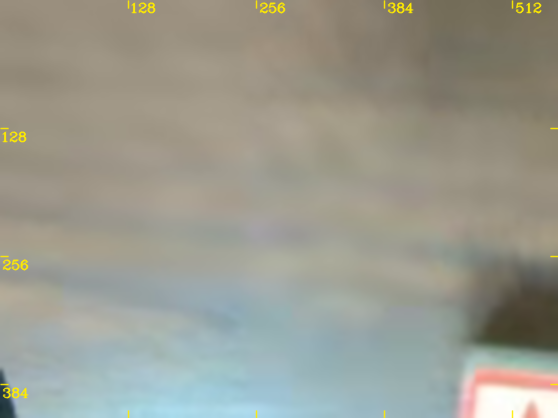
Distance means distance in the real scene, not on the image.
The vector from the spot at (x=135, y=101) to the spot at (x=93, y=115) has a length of one centimetre.
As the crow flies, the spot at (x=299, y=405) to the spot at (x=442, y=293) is four centimetres.
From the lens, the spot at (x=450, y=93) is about twenty-three centimetres away.
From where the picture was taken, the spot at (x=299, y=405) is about twenty-four centimetres away.
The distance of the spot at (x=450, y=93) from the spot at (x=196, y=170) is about seven centimetres.
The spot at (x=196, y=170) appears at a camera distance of twenty-four centimetres.
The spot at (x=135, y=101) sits twenty-five centimetres from the camera.
